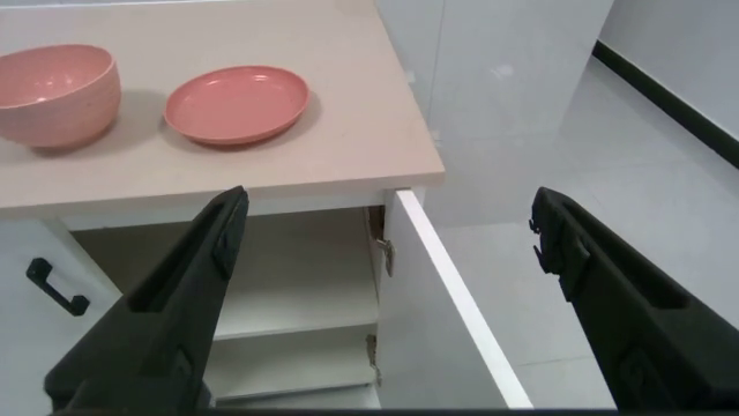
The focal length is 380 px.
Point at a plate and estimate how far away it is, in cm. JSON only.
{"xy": [243, 103], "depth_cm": 46.7}
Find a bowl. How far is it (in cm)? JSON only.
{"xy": [60, 80], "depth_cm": 44.1}
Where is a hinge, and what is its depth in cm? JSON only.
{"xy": [383, 243], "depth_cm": 48.1}
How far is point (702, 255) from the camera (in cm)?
126.4
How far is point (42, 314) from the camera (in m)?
0.51
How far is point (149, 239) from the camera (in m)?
0.77
